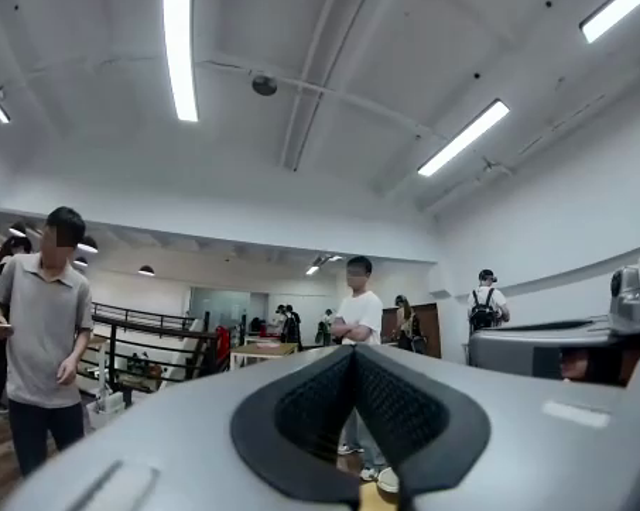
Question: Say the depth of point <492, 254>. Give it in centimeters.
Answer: 280.7

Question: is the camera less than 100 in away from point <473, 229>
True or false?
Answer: false

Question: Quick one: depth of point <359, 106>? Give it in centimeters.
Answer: 225.4

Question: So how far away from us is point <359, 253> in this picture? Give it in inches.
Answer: 131.2

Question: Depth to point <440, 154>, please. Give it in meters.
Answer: 2.052

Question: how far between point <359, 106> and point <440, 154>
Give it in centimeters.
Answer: 115.3

